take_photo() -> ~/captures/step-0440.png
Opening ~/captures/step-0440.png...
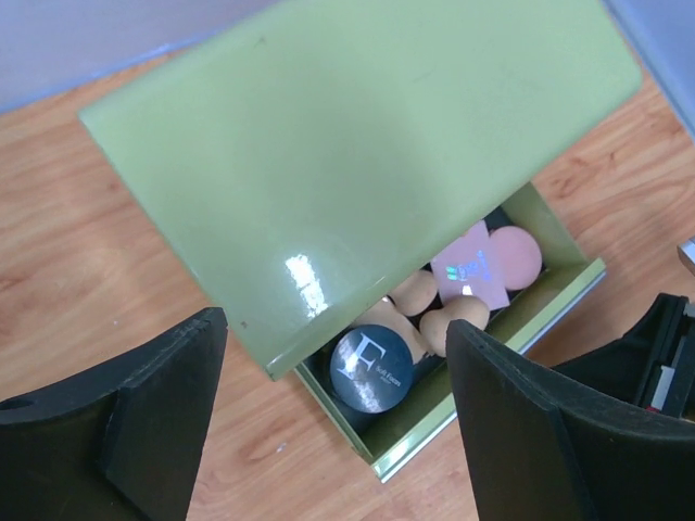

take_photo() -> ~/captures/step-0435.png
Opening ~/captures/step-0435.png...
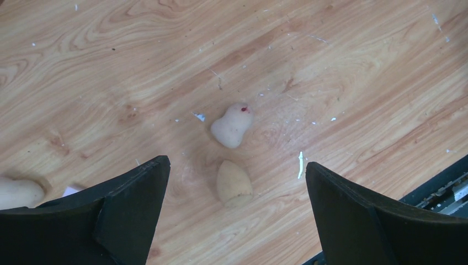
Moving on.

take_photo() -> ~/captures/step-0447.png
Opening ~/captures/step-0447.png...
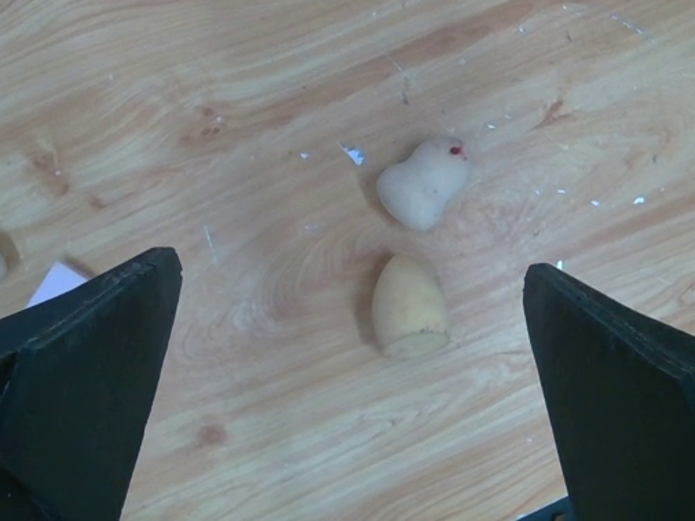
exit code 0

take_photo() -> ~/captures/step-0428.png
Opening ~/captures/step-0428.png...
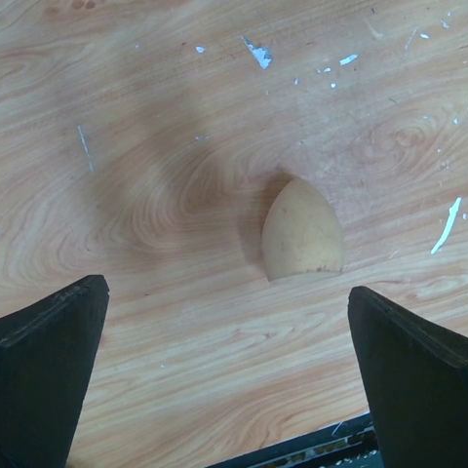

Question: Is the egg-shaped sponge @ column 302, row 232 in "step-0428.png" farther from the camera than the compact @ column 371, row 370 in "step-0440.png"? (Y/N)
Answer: N.

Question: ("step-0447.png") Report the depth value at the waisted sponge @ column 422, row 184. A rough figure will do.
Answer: 0.30 metres.

